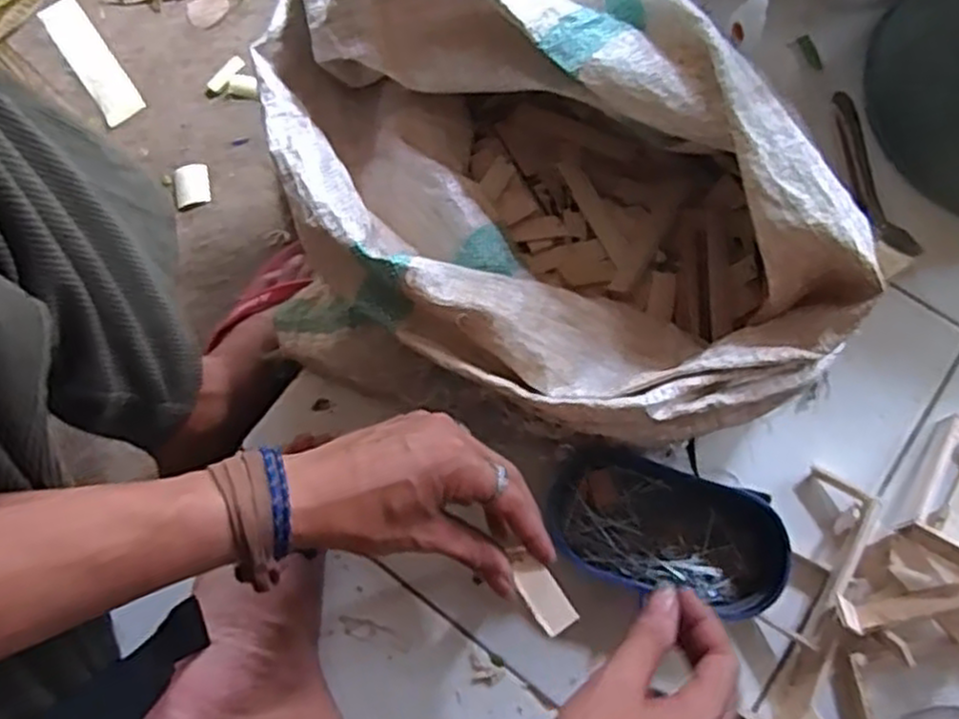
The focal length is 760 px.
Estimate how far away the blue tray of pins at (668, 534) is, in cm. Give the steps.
Edges: (546, 494), (790, 573)
Physical size ≈ 17.8 cm
Size in the image = √((790 − 546)² + (573 − 494)²) = 256 px
Distance = focal length × physical size / size in the image = 760 × 17.8 / 256 = 52.8 cm
